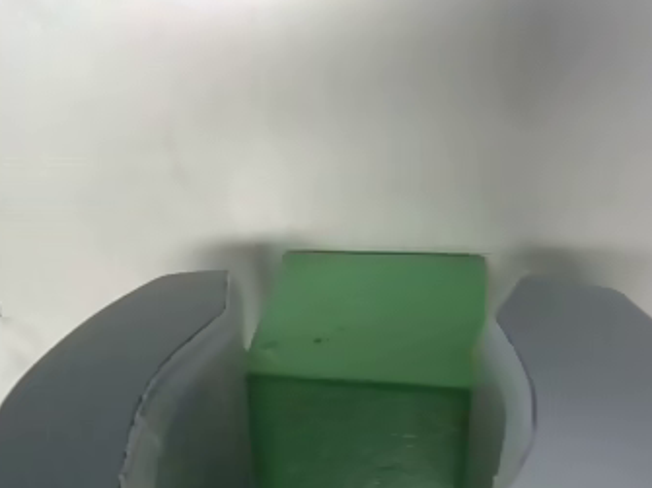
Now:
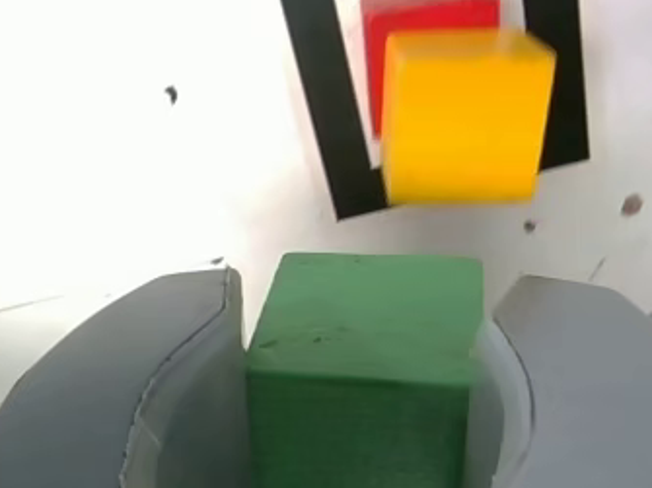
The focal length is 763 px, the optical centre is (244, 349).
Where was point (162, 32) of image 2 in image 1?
out of view
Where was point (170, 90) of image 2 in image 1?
out of view
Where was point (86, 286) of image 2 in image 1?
out of view
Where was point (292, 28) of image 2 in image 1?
out of view
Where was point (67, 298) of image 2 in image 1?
out of view
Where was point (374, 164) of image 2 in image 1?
out of view
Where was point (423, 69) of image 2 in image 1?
out of view
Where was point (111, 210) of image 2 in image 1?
out of view
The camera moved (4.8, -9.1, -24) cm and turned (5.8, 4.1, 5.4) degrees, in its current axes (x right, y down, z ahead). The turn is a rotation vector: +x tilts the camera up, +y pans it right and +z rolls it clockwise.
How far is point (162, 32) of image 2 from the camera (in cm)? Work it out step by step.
Same point in image 1: out of view, so can't triangulate
Depth by eye: about 27.3 cm
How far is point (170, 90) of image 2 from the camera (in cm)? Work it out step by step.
Same point in image 1: out of view, so can't triangulate
Depth by eye: about 28.4 cm
